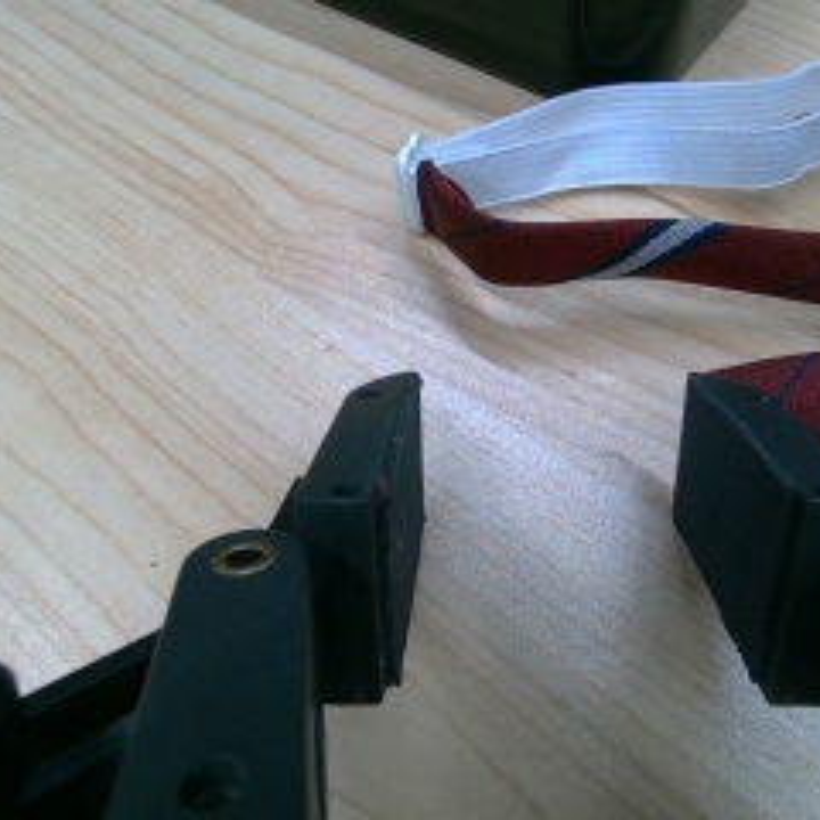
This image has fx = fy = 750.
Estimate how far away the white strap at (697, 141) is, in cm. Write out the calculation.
Real size ~ 2.0 cm
Endpoints: (691, 83), (702, 185)
Size in the image = sqrt((702 - 691)**2 + (185 - 83)**2) = 103 px
Distance = focal length * real size / size in the image = 750 * 2.0 / 103 = 14.6 cm
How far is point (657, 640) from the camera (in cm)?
10.2
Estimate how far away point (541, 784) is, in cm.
9.3
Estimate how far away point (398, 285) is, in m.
0.132
